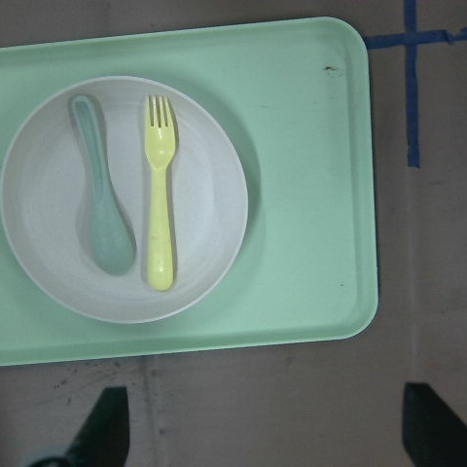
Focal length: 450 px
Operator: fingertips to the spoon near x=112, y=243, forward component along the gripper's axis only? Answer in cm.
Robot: 22.7
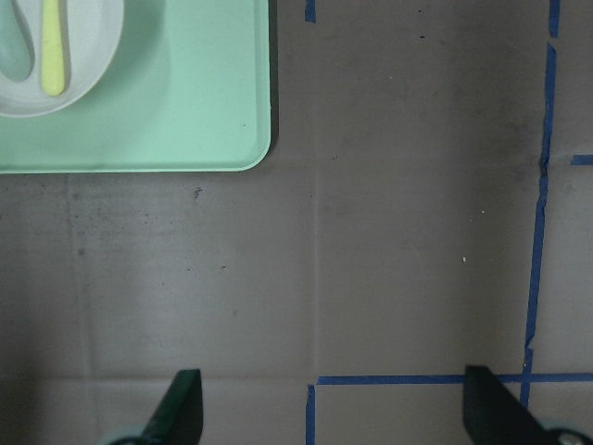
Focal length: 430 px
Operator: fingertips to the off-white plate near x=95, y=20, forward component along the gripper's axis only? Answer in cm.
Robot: 26.8
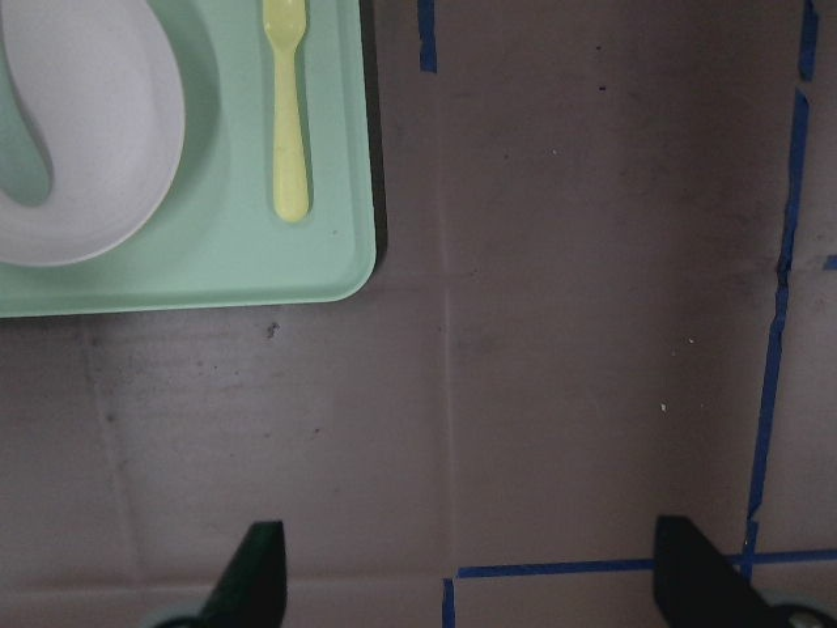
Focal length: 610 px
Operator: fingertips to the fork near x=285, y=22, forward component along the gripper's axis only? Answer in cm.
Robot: 22.4
